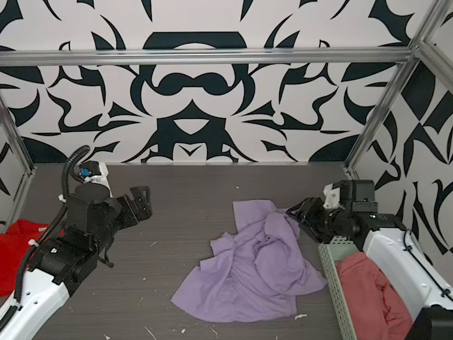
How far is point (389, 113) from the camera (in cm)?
107.5
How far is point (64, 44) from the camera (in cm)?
94.3
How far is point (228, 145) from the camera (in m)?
1.234
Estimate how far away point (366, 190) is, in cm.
67.0
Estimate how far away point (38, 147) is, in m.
1.222
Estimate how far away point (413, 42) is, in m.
0.928
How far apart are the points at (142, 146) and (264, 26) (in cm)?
54.4
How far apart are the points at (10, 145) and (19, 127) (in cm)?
7.6
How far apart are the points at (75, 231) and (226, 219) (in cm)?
62.6
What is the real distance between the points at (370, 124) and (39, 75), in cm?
106.0
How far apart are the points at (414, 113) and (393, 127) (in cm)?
9.2
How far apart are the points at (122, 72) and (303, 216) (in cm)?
65.8
